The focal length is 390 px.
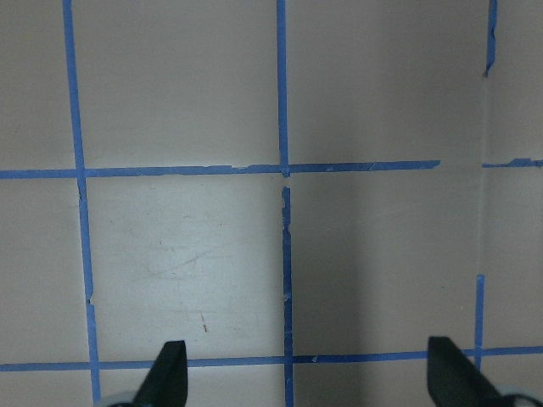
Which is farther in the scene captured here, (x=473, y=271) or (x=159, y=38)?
(x=473, y=271)

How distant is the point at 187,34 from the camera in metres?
0.45

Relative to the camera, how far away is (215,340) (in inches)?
19.34

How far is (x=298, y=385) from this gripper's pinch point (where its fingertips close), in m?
0.38

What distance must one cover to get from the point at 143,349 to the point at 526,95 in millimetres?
558

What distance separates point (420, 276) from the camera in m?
0.49

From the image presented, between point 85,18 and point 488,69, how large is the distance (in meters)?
0.47

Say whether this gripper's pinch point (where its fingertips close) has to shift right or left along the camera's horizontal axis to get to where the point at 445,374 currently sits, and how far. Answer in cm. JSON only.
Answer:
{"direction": "right", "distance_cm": 4.4}

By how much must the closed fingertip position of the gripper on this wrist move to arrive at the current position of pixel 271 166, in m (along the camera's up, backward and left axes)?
(0.103, -0.309, 0.016)

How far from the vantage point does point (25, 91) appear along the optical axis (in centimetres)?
45.2

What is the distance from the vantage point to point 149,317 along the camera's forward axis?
0.49 metres

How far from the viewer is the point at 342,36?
454 millimetres

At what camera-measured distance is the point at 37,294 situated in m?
0.48

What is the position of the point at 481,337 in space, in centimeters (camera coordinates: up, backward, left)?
(-16.8, -49.9, -26.4)

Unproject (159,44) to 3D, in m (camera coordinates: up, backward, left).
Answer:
(0.184, -0.450, 0.130)

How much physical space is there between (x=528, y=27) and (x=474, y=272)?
298mm

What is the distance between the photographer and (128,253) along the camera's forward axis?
47.6 centimetres

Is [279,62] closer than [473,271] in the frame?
Yes

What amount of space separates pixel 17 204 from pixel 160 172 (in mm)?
175

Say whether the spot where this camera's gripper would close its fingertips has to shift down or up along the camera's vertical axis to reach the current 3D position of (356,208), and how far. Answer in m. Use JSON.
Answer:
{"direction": "up", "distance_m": 0.054}

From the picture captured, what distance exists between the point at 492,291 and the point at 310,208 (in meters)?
0.25

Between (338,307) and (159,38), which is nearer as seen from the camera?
(159,38)

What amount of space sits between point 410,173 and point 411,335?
204mm

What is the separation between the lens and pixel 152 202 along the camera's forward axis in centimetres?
47.0

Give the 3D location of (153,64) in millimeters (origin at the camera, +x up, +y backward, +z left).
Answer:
(162, -453, 138)
